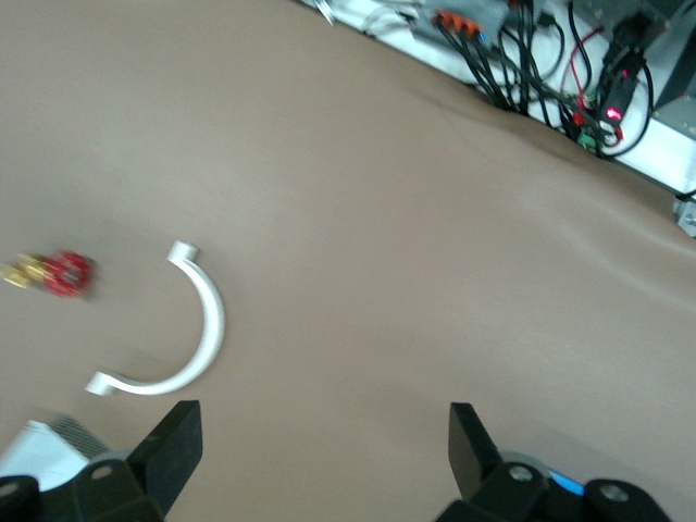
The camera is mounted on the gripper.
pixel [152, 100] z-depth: 0.50 m
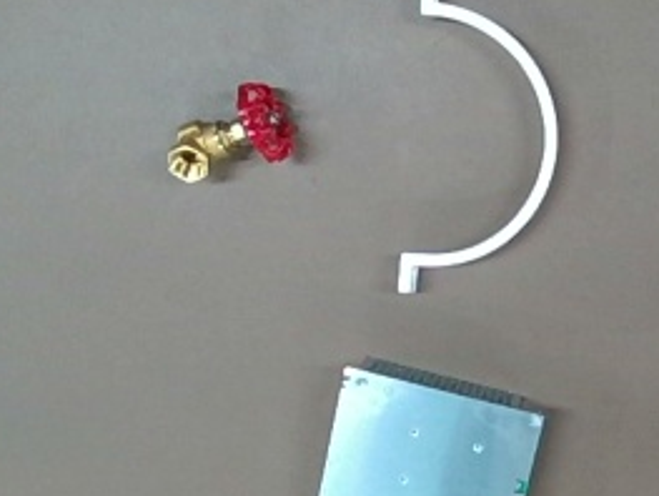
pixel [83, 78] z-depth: 0.68 m
